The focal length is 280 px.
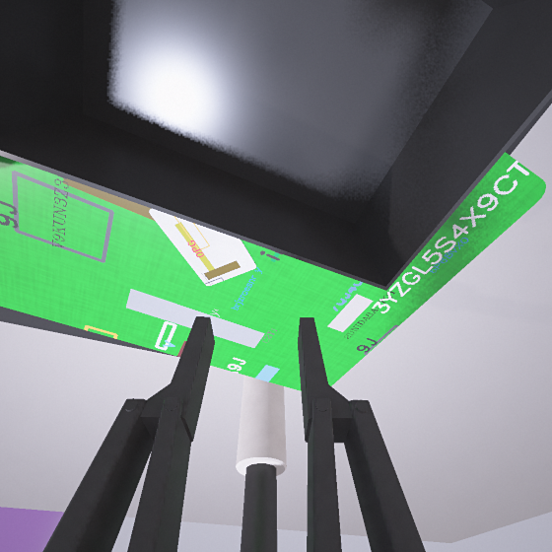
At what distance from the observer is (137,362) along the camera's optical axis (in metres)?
1.55

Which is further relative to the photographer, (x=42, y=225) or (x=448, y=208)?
(x=42, y=225)

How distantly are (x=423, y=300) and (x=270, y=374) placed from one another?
0.20 metres

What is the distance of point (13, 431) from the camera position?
6.655 ft

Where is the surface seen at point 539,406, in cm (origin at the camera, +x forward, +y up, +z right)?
(187.4, -86.3, 174.2)

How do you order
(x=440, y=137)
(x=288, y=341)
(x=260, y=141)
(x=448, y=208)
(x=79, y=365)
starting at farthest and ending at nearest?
(x=79, y=365) → (x=288, y=341) → (x=260, y=141) → (x=440, y=137) → (x=448, y=208)

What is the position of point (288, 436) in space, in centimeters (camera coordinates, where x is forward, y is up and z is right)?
(210.7, -119.0, 9.2)

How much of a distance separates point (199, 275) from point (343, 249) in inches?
5.57

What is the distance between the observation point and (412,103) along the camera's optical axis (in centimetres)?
18.0

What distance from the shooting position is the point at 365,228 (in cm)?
21.1

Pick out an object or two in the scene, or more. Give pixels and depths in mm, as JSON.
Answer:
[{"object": "bin", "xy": [278, 111], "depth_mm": 182}, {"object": "card", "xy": [206, 248], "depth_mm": 246}]

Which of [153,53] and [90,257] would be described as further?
[90,257]

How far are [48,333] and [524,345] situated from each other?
244.0 centimetres

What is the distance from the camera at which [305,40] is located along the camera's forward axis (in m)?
0.16

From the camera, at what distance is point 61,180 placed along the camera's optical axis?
0.21 metres

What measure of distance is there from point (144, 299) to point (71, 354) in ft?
5.26

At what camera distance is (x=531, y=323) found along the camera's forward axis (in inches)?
54.79

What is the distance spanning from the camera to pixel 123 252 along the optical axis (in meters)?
0.25
